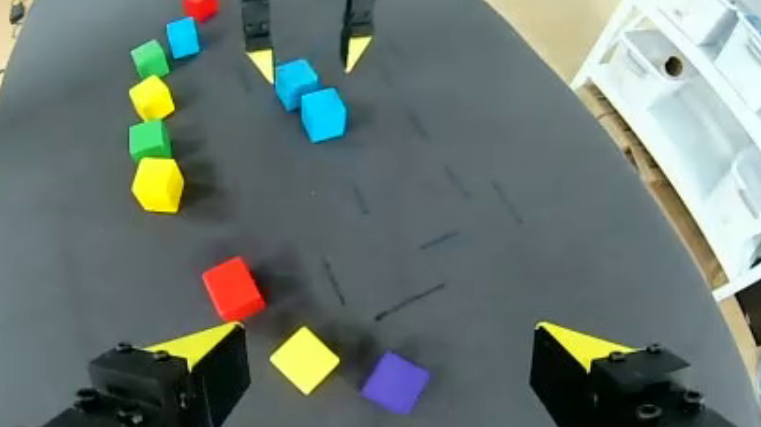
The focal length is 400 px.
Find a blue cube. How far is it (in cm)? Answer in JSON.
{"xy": [323, 109], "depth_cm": 31.3}
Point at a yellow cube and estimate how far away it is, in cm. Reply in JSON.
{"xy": [302, 358], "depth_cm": 21.2}
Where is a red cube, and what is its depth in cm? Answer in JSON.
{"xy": [231, 287], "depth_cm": 22.6}
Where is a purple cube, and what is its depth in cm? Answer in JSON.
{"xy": [398, 381], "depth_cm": 21.5}
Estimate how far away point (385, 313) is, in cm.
26.7
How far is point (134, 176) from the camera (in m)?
0.279
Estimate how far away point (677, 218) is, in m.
1.336
